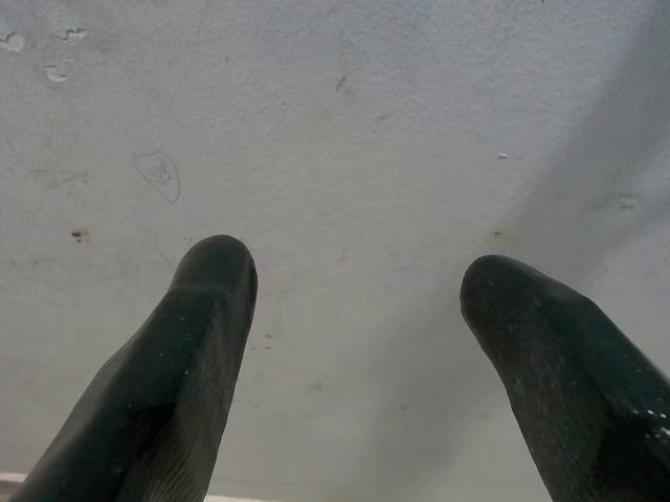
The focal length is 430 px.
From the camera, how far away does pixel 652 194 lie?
268mm

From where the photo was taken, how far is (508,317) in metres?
0.085

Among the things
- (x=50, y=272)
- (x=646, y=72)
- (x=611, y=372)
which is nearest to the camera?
(x=611, y=372)

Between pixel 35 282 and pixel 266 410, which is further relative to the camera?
pixel 266 410

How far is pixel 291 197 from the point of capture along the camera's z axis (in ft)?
0.978

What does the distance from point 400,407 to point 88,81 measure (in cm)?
38.3

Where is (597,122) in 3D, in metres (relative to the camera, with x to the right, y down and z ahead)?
(0.147, -0.074, 0.243)

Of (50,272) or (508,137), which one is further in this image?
(50,272)

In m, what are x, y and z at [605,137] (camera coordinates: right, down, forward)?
(0.154, -0.067, 0.248)

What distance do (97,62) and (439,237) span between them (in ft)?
0.785

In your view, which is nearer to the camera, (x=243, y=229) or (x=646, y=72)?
(x=646, y=72)

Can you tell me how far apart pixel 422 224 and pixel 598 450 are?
9.70 inches

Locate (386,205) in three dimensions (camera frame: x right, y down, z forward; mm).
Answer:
(34, -32, 294)

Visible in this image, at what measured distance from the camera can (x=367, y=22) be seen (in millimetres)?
223

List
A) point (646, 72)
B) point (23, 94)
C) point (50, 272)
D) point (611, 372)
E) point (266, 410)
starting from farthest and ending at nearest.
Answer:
point (266, 410)
point (50, 272)
point (23, 94)
point (646, 72)
point (611, 372)

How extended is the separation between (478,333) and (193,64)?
0.224 meters

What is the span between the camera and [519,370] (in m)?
0.081

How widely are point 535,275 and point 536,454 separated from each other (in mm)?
32

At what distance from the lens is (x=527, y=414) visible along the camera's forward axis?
0.079 m

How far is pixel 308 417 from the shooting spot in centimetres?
47.9

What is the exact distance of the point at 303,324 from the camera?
38.2 cm

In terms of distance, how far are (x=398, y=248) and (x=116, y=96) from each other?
0.207m

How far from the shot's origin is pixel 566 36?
217mm
